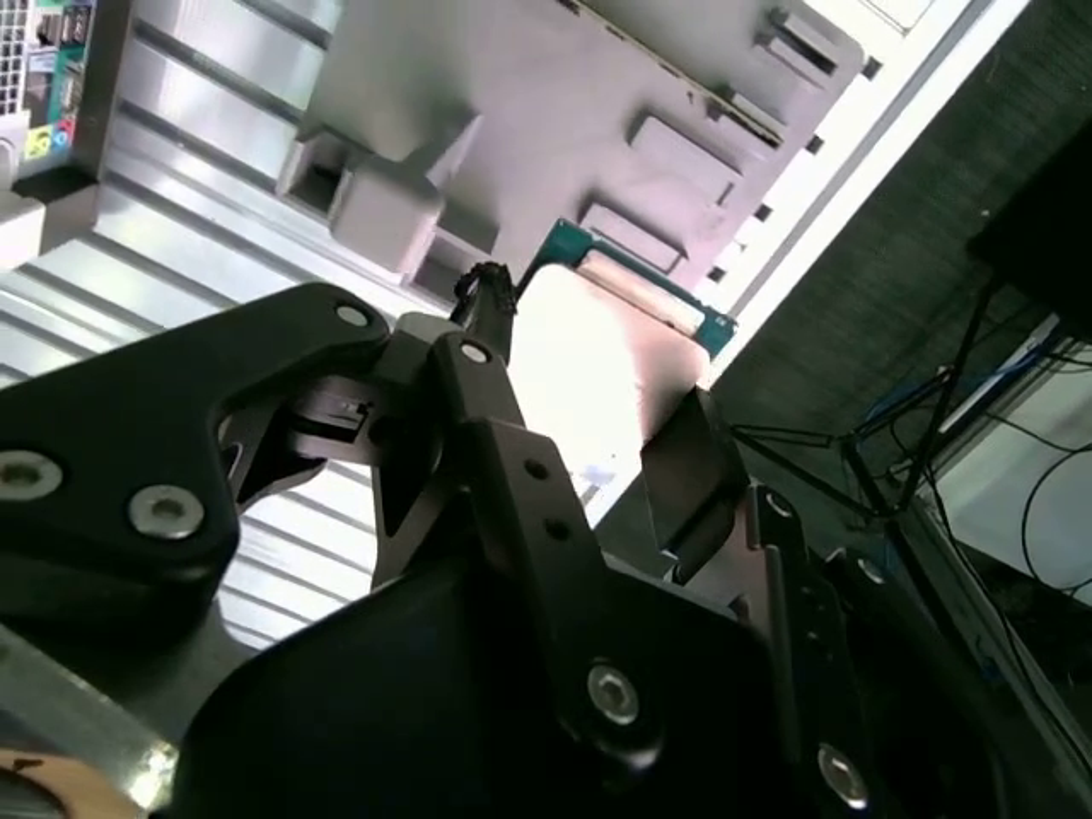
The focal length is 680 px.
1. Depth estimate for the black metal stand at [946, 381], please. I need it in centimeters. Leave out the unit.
122
